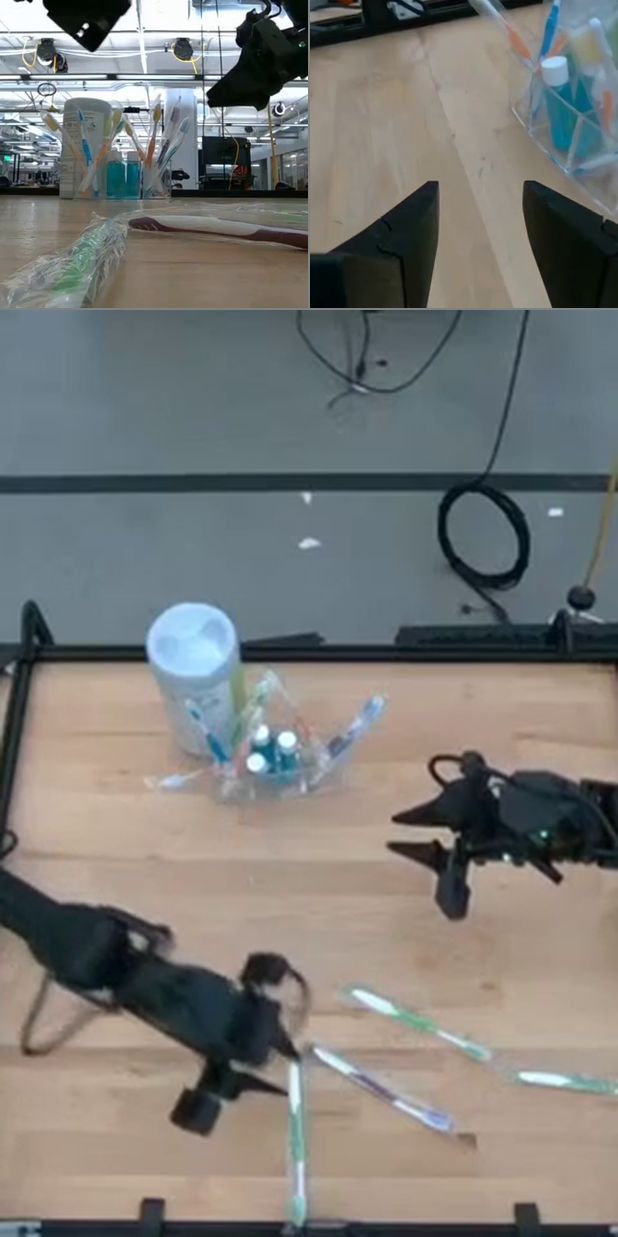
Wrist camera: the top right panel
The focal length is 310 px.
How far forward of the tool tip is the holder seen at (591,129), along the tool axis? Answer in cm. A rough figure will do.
Still 15 cm.

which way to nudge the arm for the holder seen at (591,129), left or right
right

